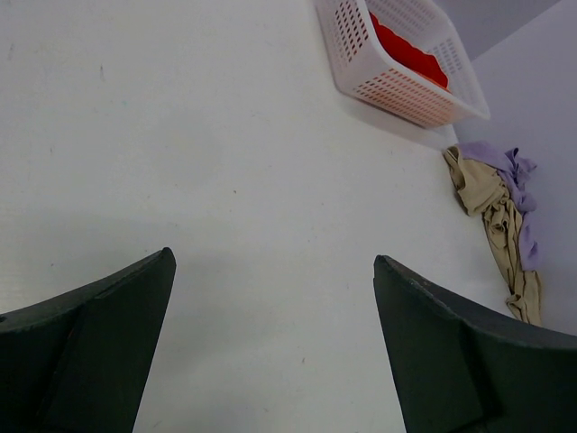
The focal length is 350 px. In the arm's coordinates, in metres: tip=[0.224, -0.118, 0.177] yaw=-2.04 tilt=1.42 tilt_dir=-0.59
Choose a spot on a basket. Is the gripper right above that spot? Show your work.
Basket: pixel (367, 74)
Spot straight below the gripper: (145, 324)
Error right in the picture ≈ 0.219 m
Error up in the picture ≈ 0.369 m
Picture right, in the arm's axes = (cos(yaw), sin(yaw)) = (cos(-2.04), sin(-2.04)) = (-0.452, -0.892)
Picture up, in the arm's axes = (-sin(yaw), cos(yaw)) = (0.892, -0.452)
Move = error right × picture right + error up × picture up = 0.219 × (-0.452, -0.892) + 0.369 × (0.892, -0.452) = (0.230, -0.362) m
Goal = tip + move = (0.224, -0.118) + (0.230, -0.362) = (0.454, -0.480) m
Length of the move = √(0.230² + (-0.362)²) = 0.429 m
Lined up (within 0.02 m)? 0.429 ≥ 0.02, so no
